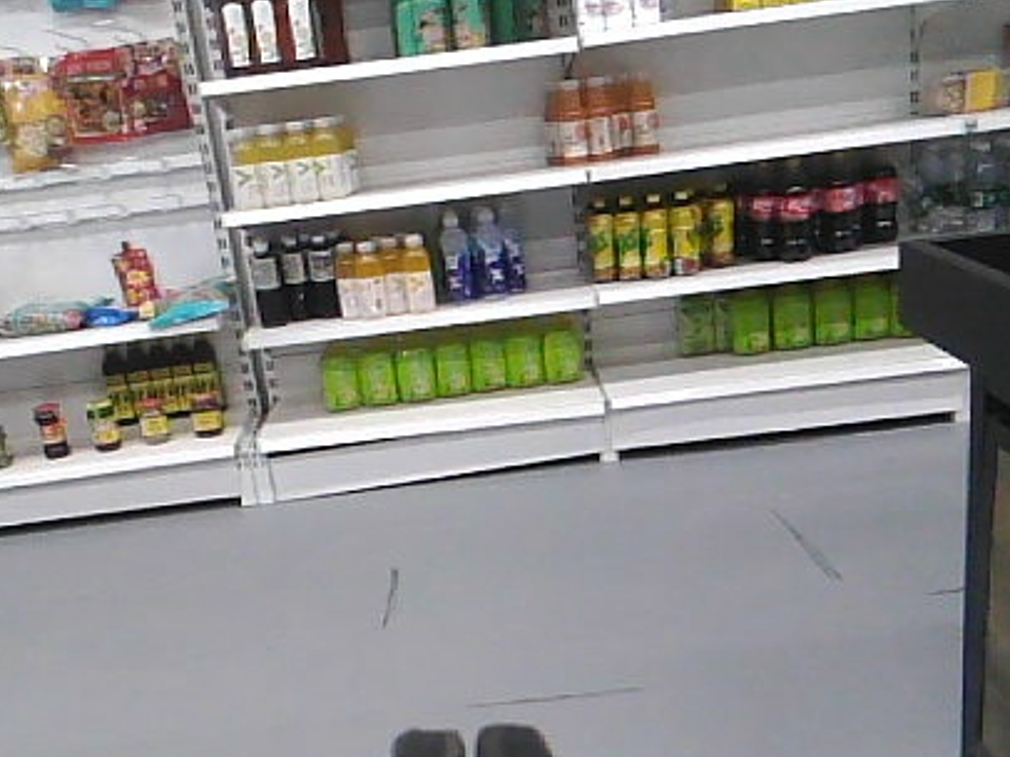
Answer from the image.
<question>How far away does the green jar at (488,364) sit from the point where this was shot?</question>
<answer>3198 mm</answer>
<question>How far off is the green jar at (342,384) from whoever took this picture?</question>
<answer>3200 mm</answer>
